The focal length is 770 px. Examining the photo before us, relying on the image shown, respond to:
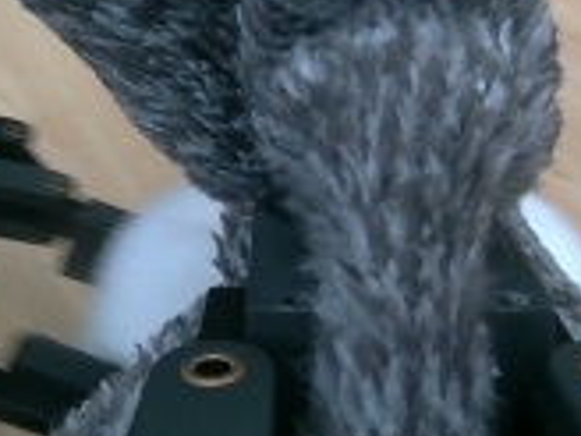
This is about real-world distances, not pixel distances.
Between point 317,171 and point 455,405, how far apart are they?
27 millimetres

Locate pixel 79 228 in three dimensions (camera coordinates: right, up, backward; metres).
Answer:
(-0.056, -0.003, -0.206)

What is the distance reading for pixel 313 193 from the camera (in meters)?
0.080

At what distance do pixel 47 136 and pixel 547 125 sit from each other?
0.953 feet

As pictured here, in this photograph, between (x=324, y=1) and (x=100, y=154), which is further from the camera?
(x=100, y=154)

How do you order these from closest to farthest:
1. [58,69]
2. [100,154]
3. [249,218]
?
[249,218], [100,154], [58,69]

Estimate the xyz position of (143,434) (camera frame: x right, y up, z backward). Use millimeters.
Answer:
(-12, -18, -63)

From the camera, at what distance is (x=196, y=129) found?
0.100 metres

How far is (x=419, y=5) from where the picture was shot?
0.258ft

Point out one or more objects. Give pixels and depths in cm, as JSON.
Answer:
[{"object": "fuzzy grey cloth", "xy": [352, 5], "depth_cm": 8.0}]

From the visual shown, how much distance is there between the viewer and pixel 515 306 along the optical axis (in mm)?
78

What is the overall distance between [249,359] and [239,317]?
14mm

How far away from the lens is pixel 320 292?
78 mm

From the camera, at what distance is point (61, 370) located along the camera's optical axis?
0.166 m

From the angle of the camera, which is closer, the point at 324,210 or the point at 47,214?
the point at 324,210

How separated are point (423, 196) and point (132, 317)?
0.452 feet

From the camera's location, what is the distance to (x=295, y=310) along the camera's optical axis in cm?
7.8

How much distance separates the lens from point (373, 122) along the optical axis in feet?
0.251
